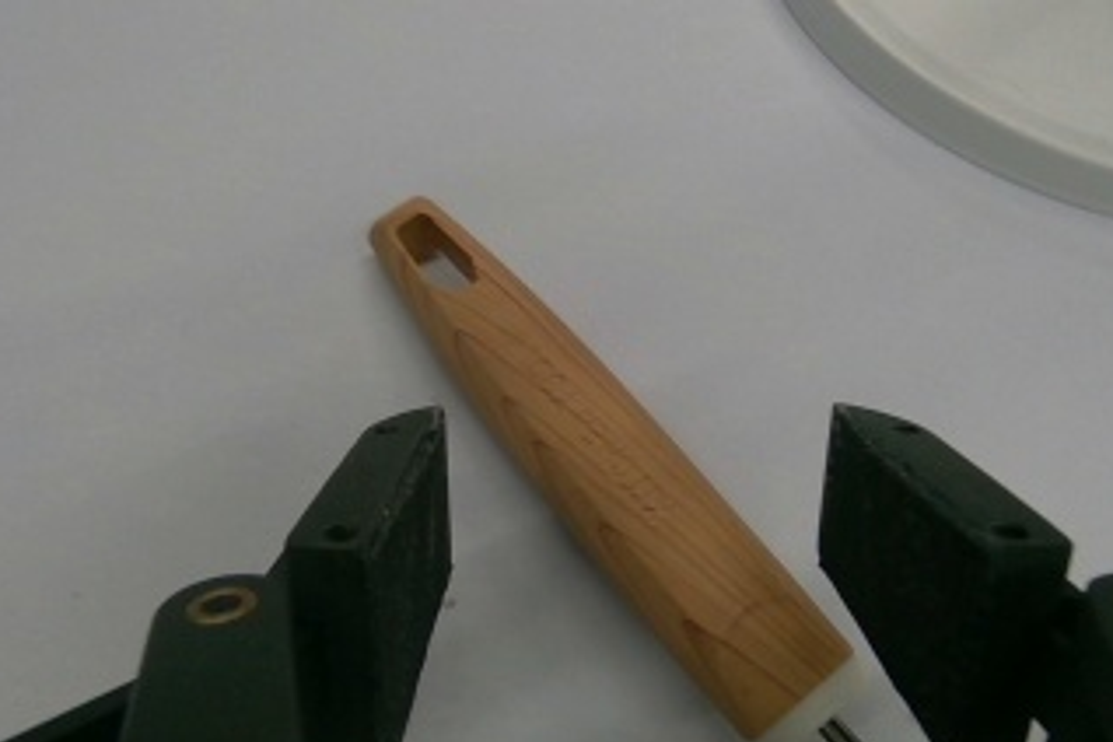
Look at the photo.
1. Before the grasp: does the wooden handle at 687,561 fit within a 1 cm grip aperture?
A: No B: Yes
A
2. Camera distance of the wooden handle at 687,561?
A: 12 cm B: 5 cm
A
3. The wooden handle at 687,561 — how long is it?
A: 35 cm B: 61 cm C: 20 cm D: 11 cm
D
